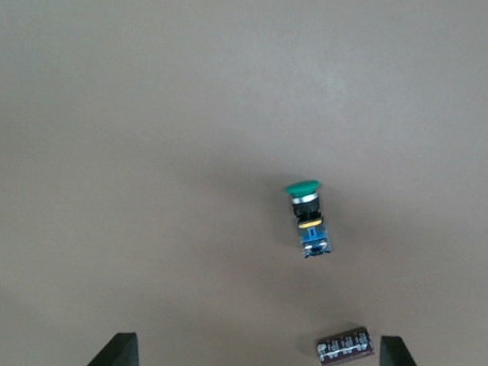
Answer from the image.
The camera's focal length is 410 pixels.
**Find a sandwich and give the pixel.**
sandwich not found

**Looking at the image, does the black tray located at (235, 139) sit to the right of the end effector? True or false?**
not in frame

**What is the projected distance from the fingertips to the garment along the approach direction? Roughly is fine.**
not in the image

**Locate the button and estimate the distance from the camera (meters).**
(309, 218), 0.44 meters

